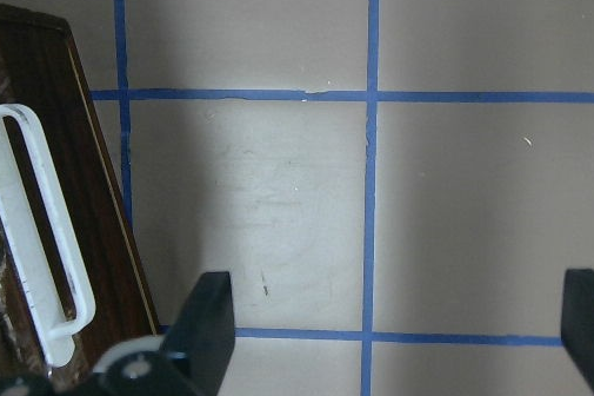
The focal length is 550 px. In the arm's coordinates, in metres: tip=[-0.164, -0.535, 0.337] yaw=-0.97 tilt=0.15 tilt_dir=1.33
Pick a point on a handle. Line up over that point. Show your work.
Handle: at (55, 331)
Going straight down, the gripper lands at: (417, 155)
Offset right in the picture ≈ -0.239 m
Offset up in the picture ≈ -0.101 m
Picture right, in the arm's axes = (cos(yaw), sin(yaw)) = (cos(-0.97), sin(-0.97)) = (0.565, -0.825)
Picture up, in the arm's axes = (-sin(yaw), cos(yaw)) = (0.825, 0.565)
Move = offset right × picture right + offset up × picture up = -0.239 × (0.565, -0.825) + (-0.101) × (0.825, 0.565) = (-0.218, 0.140) m
Goal = tip + move = (-0.164, -0.535) + (-0.218, 0.140) = (-0.382, -0.395) m
Length of the move = √((-0.218)² + 0.140²) = 0.259 m
Lined up before the move (within 0.02 m)? 0.259 ≥ 0.02, so no
